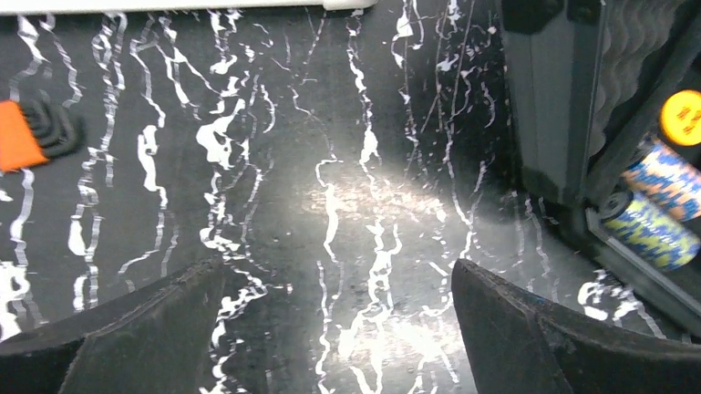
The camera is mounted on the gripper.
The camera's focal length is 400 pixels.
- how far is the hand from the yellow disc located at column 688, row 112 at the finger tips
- About 389 millimeters
